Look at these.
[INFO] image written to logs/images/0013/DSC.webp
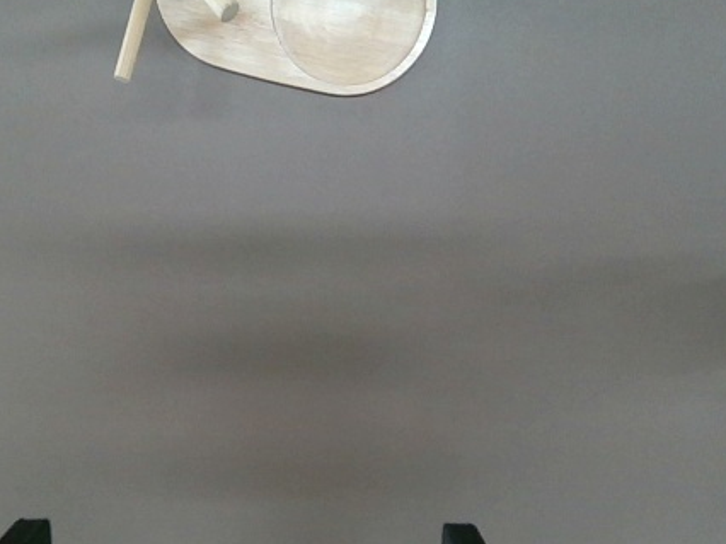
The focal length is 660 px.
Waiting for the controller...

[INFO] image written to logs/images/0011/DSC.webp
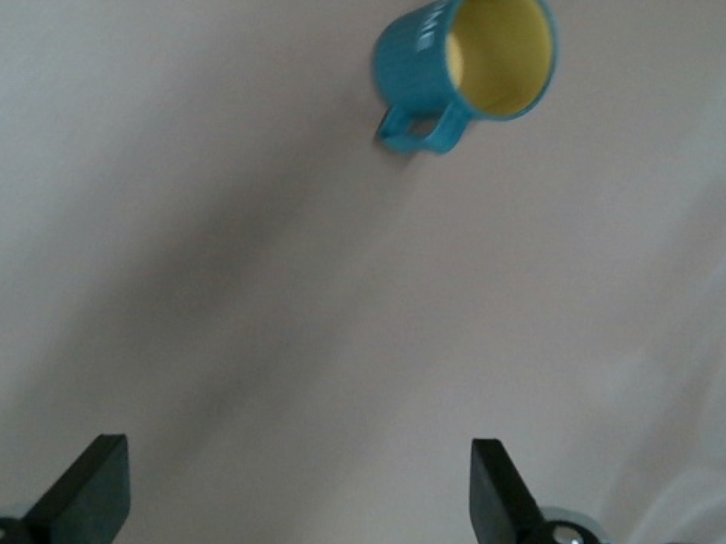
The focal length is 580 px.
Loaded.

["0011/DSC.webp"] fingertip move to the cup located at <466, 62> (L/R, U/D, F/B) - 10 cm to the right, 16 cm up and 24 cm forward
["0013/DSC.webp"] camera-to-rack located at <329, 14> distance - 51 cm
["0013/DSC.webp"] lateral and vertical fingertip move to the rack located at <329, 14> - 4 cm to the right and 24 cm up
